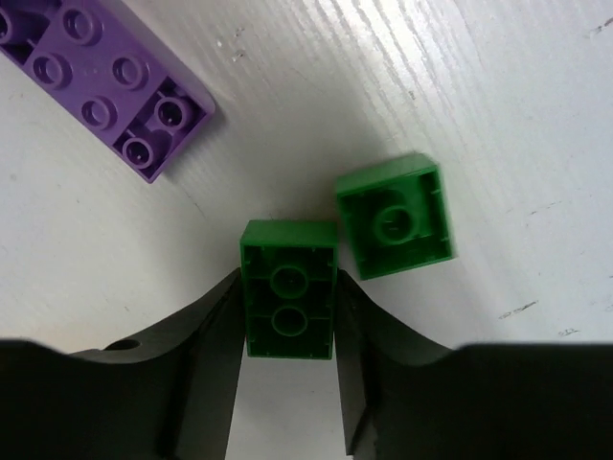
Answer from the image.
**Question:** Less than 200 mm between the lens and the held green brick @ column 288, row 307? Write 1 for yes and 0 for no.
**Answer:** 1

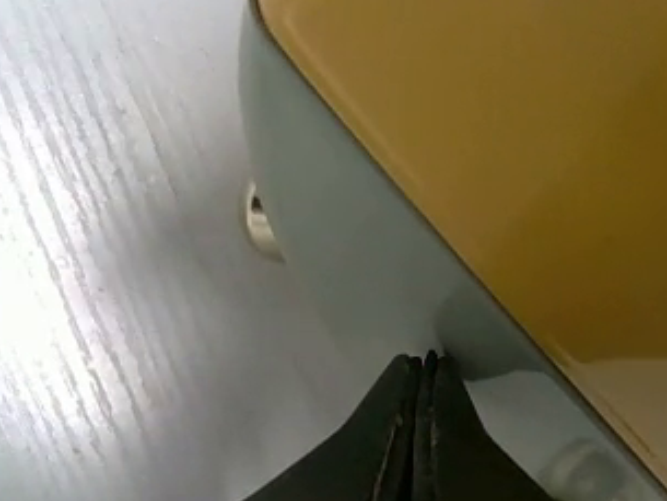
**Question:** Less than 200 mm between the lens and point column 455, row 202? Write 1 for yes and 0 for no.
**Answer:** 1

